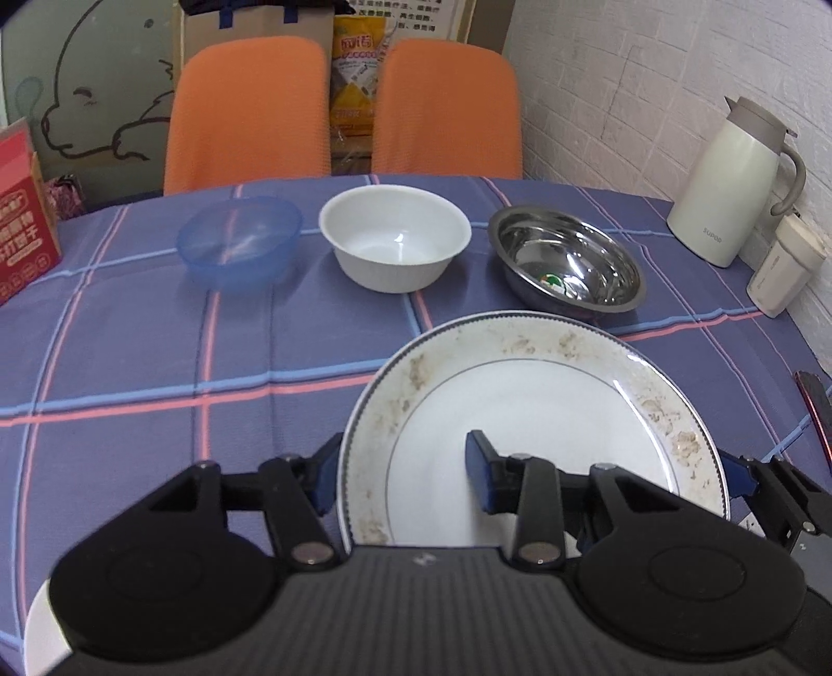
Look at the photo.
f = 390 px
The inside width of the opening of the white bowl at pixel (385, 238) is 10.4 cm.
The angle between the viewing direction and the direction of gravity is 42 degrees.
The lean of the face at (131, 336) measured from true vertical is 90 degrees.
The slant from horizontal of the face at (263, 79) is 69 degrees.
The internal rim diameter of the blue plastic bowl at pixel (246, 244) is 9.0 cm.
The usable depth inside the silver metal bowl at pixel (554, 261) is 3.3 cm.
